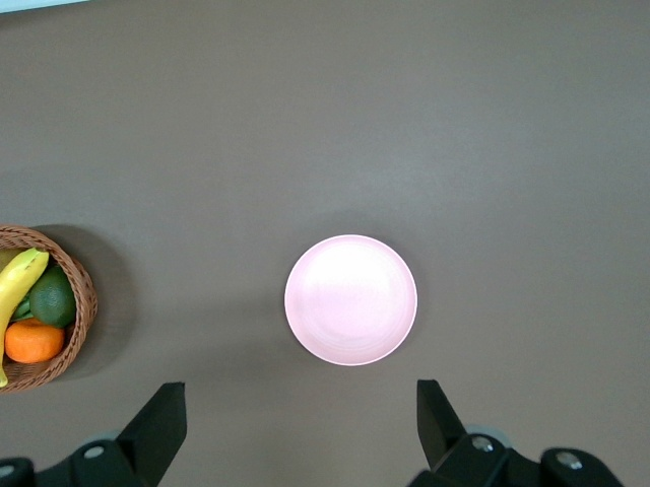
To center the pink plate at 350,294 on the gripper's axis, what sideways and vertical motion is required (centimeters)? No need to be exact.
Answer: 5 cm right, 7 cm down.
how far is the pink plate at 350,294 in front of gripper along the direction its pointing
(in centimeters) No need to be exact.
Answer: 44 cm.
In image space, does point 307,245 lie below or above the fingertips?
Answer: Above.
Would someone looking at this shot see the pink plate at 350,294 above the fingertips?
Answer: Yes.
